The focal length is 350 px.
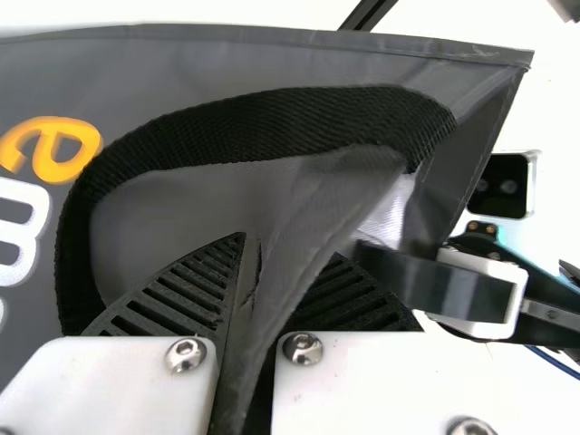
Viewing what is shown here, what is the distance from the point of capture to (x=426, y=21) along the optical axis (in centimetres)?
42.3

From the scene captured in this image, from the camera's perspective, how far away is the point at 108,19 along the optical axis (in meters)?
0.29

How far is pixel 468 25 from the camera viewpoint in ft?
1.52

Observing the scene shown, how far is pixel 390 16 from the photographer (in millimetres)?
397

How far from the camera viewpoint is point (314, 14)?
1.177 feet

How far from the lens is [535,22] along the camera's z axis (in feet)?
1.71

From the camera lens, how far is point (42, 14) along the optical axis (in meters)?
0.27

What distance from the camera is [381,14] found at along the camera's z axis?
390 mm

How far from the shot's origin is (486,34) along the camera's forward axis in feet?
1.60
